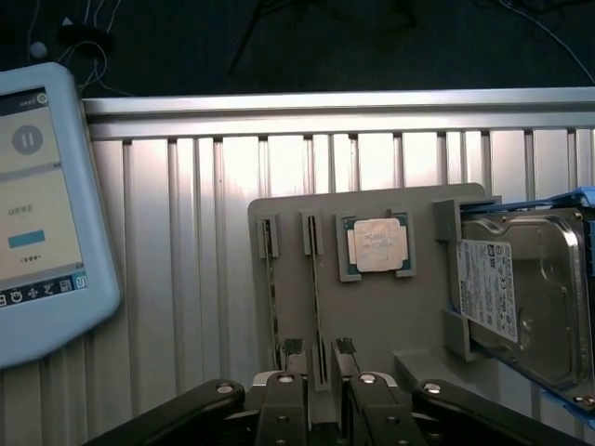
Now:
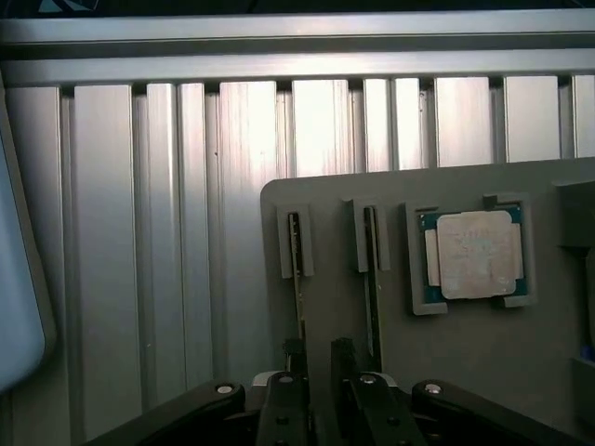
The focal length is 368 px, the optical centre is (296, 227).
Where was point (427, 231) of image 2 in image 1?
[348, 231]
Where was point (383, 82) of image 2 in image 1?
[325, 136]
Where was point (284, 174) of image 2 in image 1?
[263, 193]
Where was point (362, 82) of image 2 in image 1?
[312, 136]
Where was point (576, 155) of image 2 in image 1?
[449, 182]
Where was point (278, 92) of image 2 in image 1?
[259, 142]
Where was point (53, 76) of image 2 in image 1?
[119, 134]
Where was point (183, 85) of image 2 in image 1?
[200, 139]
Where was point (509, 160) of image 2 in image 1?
[404, 184]
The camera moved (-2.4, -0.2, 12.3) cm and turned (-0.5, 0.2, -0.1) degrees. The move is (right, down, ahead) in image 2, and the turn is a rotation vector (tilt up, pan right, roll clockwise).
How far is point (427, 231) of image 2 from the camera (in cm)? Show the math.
In image 1: (348, 231)
Lens distortion: small
Corrected for the turn = (348, 231) rotated by (0.5, -0.2, 0.1) degrees = (347, 228)
Parallax in x = 347 - 427 = -80 px
Pixels from centre = 347 - 296 = 51 px
Depth = (focal length * move right - pixels from centre * move ahead) / parallax = (368 * (-2.4) - 51 * 12.3) / (-80) = (-883.2 - 627.3) / (-80) = -1510.5 / (-80) = 18.9 cm
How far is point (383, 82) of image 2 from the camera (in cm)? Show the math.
In image 1: (325, 136)
Lens distortion: small
Corrected for the turn = (325, 136) rotated by (0.5, -0.2, 0.1) degrees = (324, 133)
Parallax in x = 324 - 383 = -59 px
Pixels from centre = 324 - 296 = 28 px
Depth = (focal length * move right - pixels from centre * move ahead) / parallax = (368 * (-2.4) - 28 * 12.3) / (-59) = (-883.2 - 344.4) / (-59) = -1227.6 / (-59) = 20.8 cm
